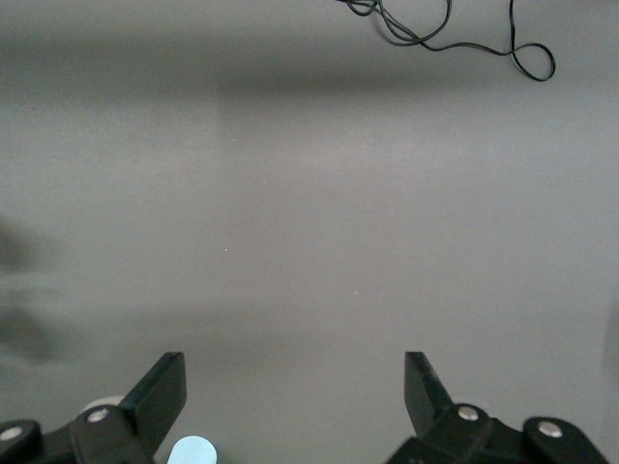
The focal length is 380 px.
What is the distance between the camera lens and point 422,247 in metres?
0.602

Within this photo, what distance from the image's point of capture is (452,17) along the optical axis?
0.569m

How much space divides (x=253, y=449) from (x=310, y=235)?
14.76 inches

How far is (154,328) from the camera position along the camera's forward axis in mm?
599

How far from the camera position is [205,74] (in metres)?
0.565

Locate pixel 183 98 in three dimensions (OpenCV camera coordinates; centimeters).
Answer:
(-19.6, -20.6, 56.7)

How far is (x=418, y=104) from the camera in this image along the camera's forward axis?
58.0cm

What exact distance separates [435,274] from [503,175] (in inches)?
7.51

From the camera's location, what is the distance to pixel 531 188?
59.9 cm

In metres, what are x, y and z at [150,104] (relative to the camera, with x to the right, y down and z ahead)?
(-0.246, -0.196, 0.566)

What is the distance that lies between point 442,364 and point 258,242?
1.204ft

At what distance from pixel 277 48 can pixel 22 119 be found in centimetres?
40.0

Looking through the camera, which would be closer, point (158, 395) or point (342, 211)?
point (158, 395)

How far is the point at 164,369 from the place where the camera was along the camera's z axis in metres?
0.134

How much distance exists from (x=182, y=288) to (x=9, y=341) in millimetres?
291

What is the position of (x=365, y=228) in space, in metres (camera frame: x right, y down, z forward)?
(0.084, -0.008, 0.595)

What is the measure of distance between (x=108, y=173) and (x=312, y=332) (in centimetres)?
40.5

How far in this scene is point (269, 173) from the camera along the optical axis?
22.91 inches

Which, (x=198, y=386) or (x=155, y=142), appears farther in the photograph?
(x=198, y=386)

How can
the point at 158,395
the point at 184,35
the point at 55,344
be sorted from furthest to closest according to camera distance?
1. the point at 55,344
2. the point at 184,35
3. the point at 158,395

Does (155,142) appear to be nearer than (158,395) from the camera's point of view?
No

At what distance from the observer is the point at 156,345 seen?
1.976 ft

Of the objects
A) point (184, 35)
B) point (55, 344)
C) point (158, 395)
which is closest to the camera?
point (158, 395)
